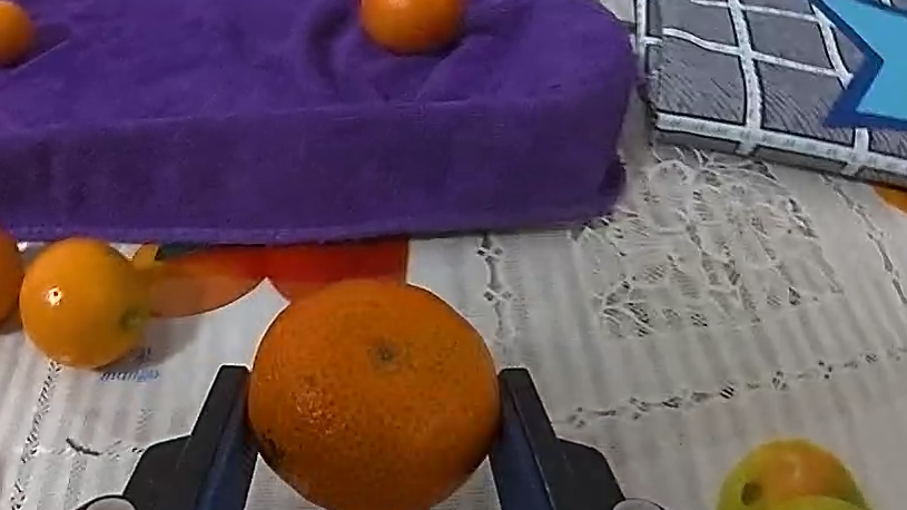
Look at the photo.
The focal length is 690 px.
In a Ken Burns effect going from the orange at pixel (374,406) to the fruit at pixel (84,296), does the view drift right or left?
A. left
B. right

A

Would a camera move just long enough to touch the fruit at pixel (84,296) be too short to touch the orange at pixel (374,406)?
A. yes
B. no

B

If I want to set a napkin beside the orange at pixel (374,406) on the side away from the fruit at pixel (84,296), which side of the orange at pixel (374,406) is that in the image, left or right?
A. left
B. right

B

